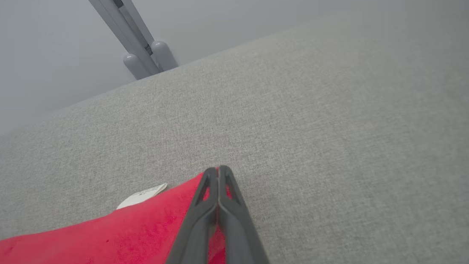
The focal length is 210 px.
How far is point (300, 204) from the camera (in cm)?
13.3
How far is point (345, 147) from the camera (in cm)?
14.2
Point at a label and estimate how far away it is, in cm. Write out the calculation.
Position in the image: (141, 195)
Edges: (118, 205), (167, 187)
Span in the image = sqrt((167 - 118)^2 + (205 - 187)^2) = 52 px
True span ≈ 4.3 cm
Depth = focal length * true span / span in the image = 210 * 4.3 / 52 = 17.4 cm
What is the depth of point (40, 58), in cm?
48.0
